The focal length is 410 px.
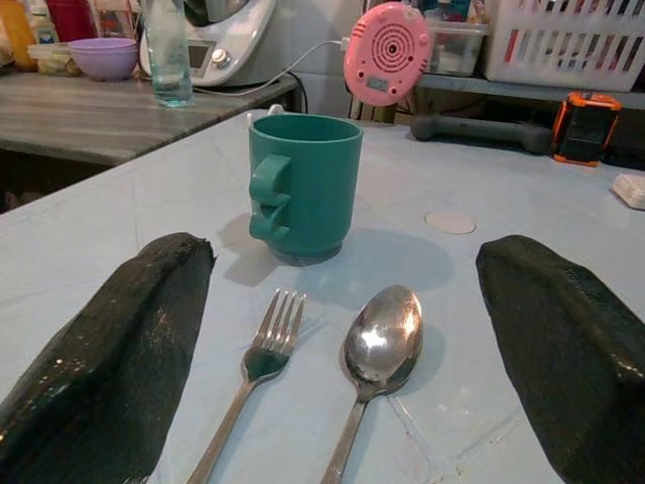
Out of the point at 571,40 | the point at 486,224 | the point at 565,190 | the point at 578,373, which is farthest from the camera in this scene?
the point at 571,40

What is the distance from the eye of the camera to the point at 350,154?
0.880ft

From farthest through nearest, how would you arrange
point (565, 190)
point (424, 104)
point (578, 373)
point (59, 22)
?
point (59, 22)
point (424, 104)
point (565, 190)
point (578, 373)

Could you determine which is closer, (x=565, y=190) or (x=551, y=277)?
(x=551, y=277)

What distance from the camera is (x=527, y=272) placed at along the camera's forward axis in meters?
0.081

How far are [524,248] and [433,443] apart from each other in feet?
0.414

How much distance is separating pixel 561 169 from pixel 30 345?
574 mm

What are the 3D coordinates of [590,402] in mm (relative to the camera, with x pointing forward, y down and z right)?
(63, 26, 41)

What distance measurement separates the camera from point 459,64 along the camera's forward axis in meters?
0.651

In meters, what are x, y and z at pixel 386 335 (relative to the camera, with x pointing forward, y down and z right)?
(0.212, 0.051, 0.033)

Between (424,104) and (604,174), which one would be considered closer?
(604,174)

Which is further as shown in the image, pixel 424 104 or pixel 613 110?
pixel 424 104

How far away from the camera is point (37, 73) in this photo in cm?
96.6

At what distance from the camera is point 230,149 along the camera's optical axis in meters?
0.534

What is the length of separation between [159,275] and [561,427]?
0.075 meters

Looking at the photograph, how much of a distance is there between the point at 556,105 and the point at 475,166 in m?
0.241

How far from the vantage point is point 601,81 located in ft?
1.938

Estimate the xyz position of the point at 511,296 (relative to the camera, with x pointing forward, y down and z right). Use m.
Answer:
(0.087, 0.013, 0.040)

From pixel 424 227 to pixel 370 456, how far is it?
0.226 metres

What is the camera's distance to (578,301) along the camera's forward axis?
6.8 centimetres

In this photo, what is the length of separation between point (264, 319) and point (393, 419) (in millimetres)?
92

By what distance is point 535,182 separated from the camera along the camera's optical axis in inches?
18.93

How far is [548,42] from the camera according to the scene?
0.583 m
